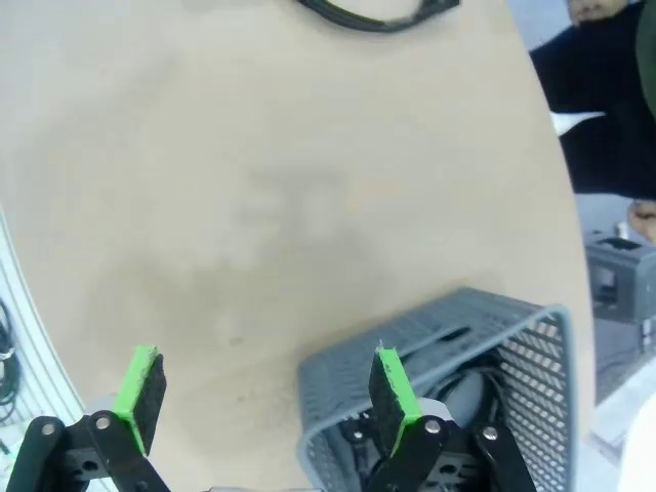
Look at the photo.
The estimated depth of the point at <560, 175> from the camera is 0.368 meters.
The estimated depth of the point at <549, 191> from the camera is 0.367 meters.
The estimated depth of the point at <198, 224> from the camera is 0.309 meters.
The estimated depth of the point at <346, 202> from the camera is 0.329 meters.
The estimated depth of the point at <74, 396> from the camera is 0.448 meters.
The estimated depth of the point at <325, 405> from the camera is 0.239 meters.
